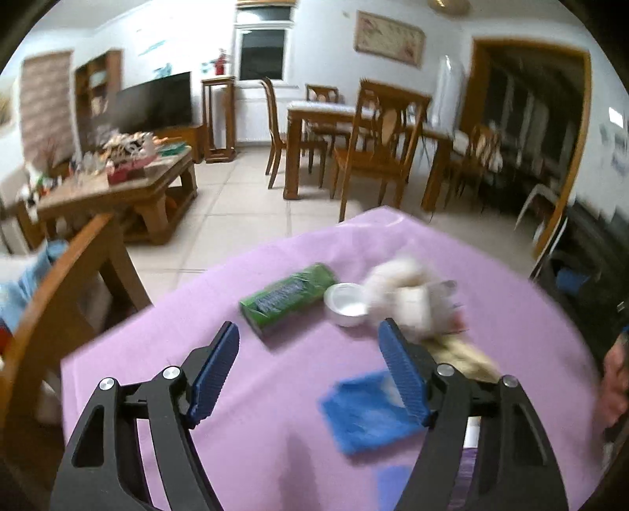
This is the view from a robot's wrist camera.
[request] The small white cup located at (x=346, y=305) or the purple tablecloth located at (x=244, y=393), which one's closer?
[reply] The purple tablecloth.
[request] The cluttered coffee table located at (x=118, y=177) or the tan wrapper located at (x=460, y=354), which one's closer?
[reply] The tan wrapper.
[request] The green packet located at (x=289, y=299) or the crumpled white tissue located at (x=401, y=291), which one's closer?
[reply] The crumpled white tissue.
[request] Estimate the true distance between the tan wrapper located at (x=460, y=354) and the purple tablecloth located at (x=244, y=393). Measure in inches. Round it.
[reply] Approximately 6 in.
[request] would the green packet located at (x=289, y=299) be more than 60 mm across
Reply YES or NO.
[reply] NO.
